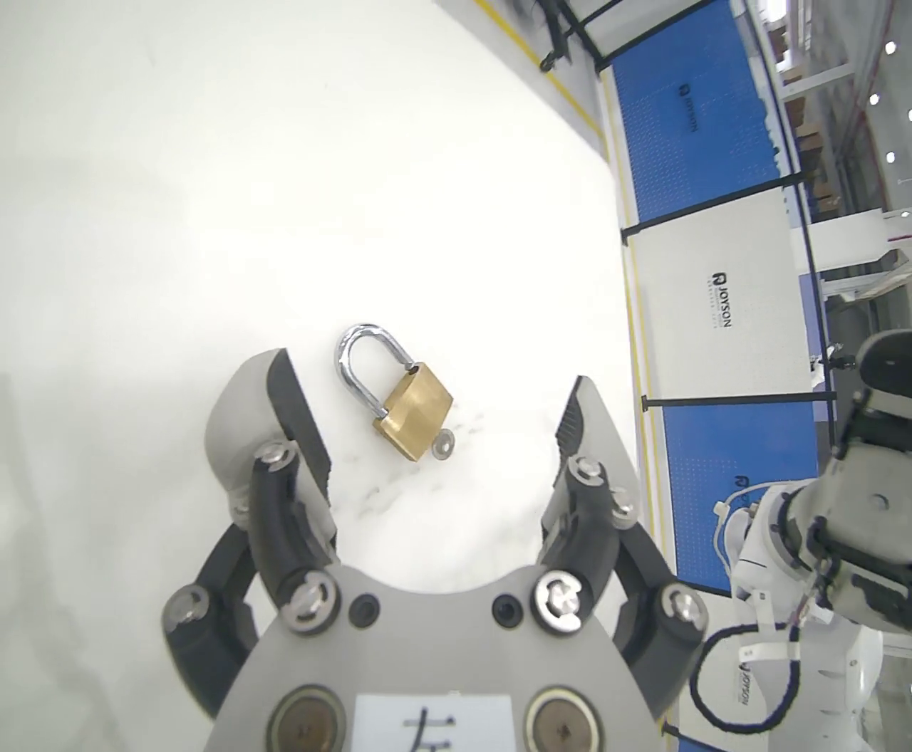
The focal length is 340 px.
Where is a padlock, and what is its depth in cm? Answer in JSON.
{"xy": [410, 419], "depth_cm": 18.4}
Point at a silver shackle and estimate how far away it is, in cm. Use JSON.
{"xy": [362, 330], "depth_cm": 17.4}
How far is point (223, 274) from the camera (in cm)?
13.2
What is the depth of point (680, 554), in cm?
263.8
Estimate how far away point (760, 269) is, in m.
2.18
